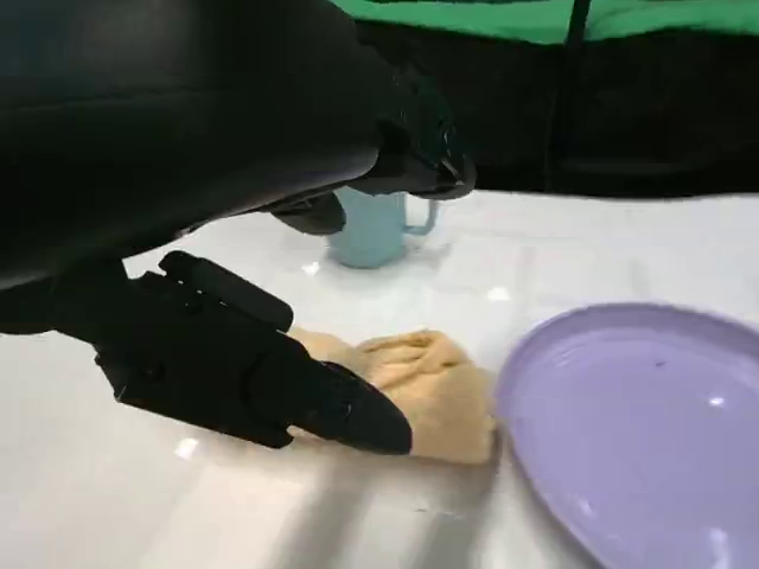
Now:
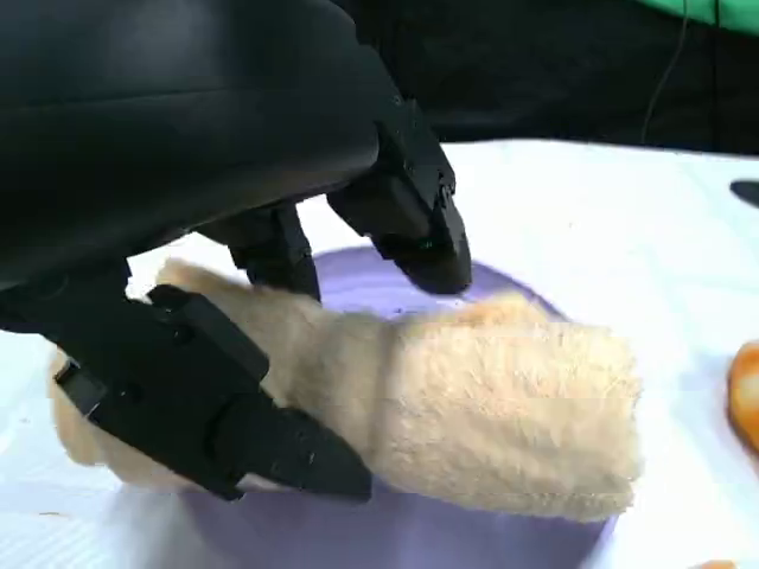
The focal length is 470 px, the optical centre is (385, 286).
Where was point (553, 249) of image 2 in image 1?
out of view
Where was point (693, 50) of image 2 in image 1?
out of view
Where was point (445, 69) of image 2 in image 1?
[622, 119]
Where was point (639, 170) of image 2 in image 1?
out of view
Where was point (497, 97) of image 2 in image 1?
[679, 145]
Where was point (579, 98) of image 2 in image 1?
out of view
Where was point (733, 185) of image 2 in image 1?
out of view
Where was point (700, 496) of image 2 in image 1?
out of view
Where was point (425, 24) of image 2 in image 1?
[603, 78]
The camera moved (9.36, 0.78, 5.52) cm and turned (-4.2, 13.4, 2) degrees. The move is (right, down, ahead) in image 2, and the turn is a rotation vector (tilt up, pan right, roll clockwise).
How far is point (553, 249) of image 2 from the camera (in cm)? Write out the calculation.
Match in image 1: out of view, so can't triangulate
Depth ≈ 32.7 cm
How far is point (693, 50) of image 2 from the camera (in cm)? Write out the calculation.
Match in image 1: out of view, so can't triangulate
Depth ≈ 61.8 cm
